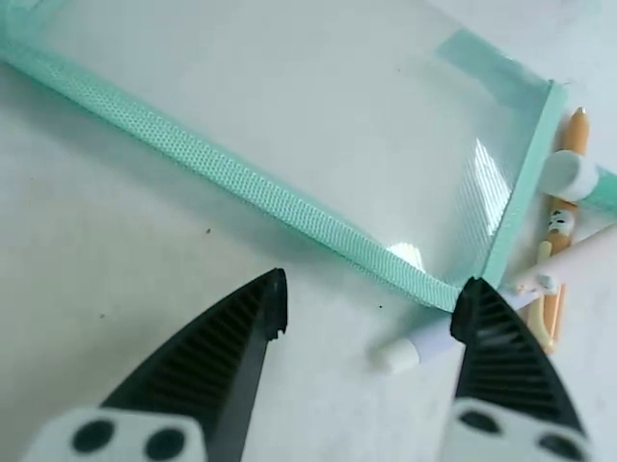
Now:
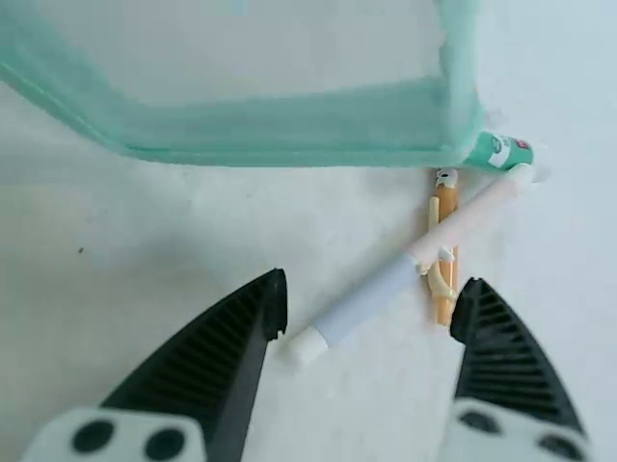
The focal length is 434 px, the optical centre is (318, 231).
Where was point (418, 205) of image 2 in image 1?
[527, 245]
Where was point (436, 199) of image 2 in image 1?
[547, 243]
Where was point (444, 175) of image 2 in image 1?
[560, 221]
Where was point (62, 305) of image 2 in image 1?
[185, 281]
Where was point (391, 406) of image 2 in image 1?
hidden
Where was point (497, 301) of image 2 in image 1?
on the gripper
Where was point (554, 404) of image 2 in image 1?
on the gripper
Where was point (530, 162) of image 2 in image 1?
out of view
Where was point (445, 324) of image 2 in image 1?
hidden
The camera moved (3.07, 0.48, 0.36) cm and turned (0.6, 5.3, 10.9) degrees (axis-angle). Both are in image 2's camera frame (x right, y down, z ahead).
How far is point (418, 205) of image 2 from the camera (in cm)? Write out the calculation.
Same point in image 1: (527, 245)
Lens distortion: small
With the camera's turn undone = (527, 245) rotated by (-0.6, -5.3, -10.9) degrees = (479, 214)
Disparity in x = 479 - 418 = 61 px
Pixels from centre = 479 - 318 = 161 px
Depth = (focal length * move right - pixels from centre * move ahead) / disparity = (434 * 3.07 - 161 * 0.36) / 61 = (1332.38 - 57.96) / 61 = 1274.42 / 61 = 20.9 cm
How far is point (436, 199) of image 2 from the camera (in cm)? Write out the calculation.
Same point in image 1: (547, 243)
Lens distortion: small
With the camera's turn undone = (547, 243) rotated by (-0.6, -5.3, -10.9) degrees = (497, 209)
Disparity in x = 497 - 436 = 61 px
Pixels from centre = 497 - 318 = 179 px
Depth = (focal length * move right - pixels from centre * move ahead) / disparity = (434 * 3.07 - 179 * 0.36) / 61 = (1332.38 - 64.44) / 61 = 1267.94 / 61 = 20.8 cm
